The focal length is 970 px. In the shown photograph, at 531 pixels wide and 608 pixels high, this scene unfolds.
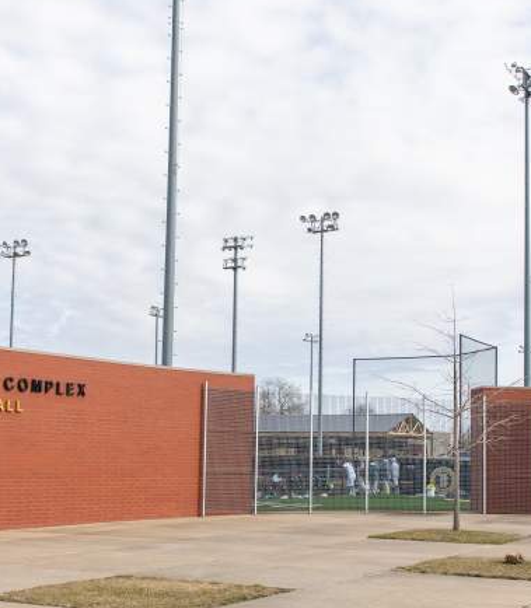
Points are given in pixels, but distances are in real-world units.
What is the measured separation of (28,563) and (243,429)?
13183 mm

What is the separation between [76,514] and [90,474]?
1002 mm

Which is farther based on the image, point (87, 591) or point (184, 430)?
point (184, 430)

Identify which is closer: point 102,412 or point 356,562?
point 356,562

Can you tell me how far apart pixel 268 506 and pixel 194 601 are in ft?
61.6

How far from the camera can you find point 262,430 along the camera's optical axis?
2964cm

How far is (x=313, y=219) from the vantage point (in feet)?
198

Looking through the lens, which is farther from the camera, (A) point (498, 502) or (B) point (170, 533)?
(A) point (498, 502)

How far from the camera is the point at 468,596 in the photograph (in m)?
11.0

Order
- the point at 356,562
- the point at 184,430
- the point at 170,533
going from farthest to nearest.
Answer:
the point at 184,430, the point at 170,533, the point at 356,562

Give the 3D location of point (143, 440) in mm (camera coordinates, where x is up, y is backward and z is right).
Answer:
(-3414, -23993, -3046)

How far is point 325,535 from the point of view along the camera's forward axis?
783 inches

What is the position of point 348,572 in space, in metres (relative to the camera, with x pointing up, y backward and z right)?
(-3.76, -13.38, 1.16)

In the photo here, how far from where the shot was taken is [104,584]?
11.7 m

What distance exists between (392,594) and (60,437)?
40.5 ft

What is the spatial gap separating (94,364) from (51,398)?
1.54 m

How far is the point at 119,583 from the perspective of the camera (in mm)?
11838

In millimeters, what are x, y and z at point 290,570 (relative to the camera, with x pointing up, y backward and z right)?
(-3799, -13587, 363)

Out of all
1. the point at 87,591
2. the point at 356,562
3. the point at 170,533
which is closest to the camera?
the point at 87,591

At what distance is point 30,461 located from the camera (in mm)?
21061

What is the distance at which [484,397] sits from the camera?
2736 centimetres

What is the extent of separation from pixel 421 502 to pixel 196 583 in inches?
773

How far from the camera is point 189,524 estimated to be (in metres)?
23.0
